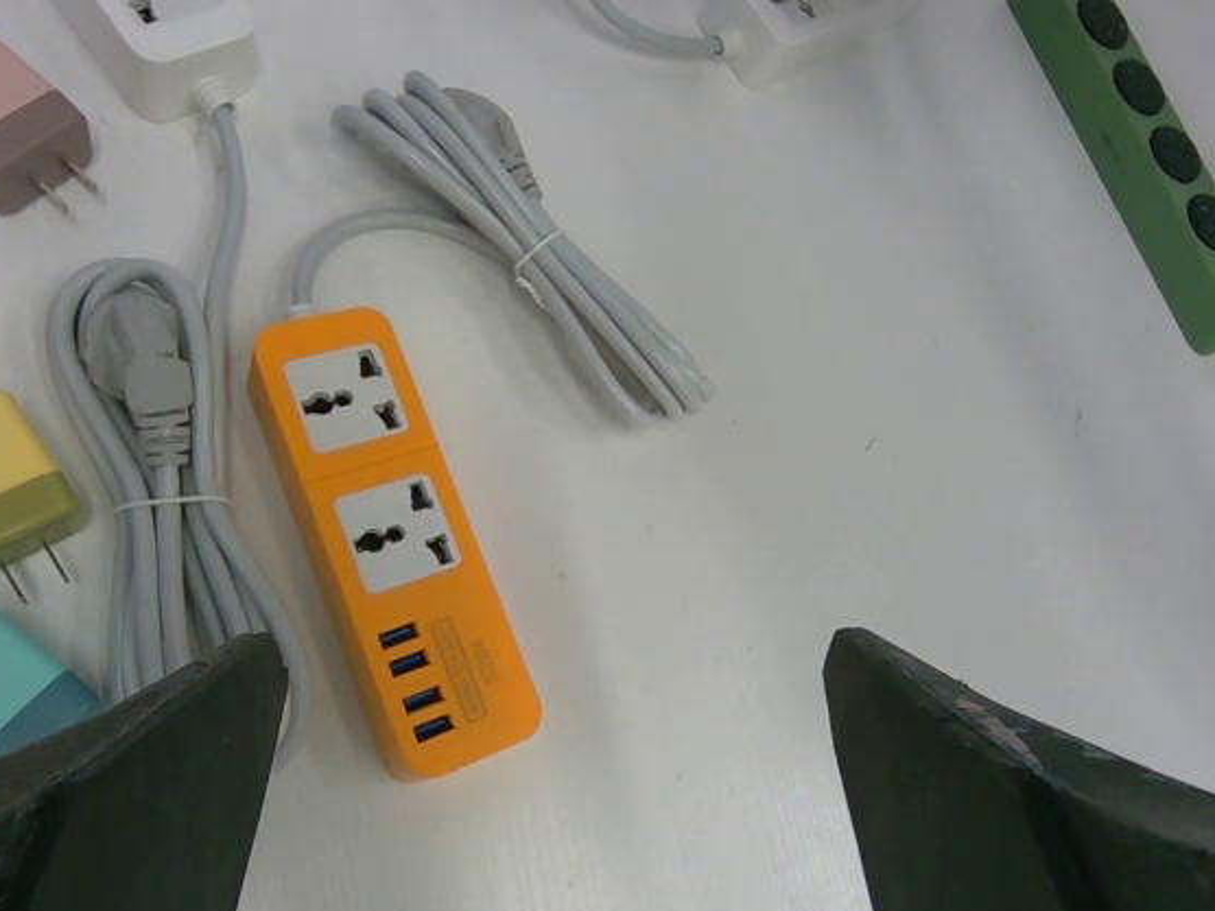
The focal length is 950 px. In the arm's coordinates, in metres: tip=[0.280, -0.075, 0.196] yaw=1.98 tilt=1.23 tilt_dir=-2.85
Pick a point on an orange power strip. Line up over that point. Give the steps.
Orange power strip: pixel (392, 547)
Spot straight below the gripper: (395, 745)
Offset right in the picture ~ -0.005 m
Offset up in the picture ~ 0.062 m
Picture right, in the arm's axes = (cos(yaw), sin(yaw)) = (cos(1.98), sin(1.98)) = (-0.398, 0.917)
Picture up, in the arm's axes = (-sin(yaw), cos(yaw)) = (-0.917, -0.398)
Move = offset right * picture right + offset up * picture up = -0.005 * (-0.398, 0.917) + 0.062 * (-0.917, -0.398) = (-0.055, -0.029) m
Goal = tip + move = (0.280, -0.075) + (-0.055, -0.029) = (0.225, -0.104) m
Length of the move = sqrt((-0.055)**2 + (-0.029)**2) = 0.062 m
Already lined up (within 0.02 m)? 0.062 >= 0.02, so no
